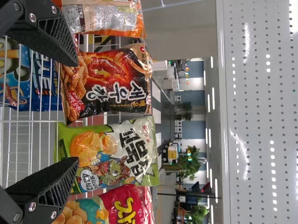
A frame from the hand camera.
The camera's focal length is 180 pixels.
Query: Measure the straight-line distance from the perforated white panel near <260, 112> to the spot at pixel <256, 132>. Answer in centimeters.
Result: 4.5
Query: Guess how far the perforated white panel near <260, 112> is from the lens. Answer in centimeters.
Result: 39.8
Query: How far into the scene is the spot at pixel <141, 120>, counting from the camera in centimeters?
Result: 45.7
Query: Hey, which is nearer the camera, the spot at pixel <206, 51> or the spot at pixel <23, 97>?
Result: spot at pixel <23, 97>
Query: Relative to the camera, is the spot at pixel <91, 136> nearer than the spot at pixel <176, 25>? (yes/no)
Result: yes
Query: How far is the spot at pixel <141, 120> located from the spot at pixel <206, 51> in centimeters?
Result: 194.9
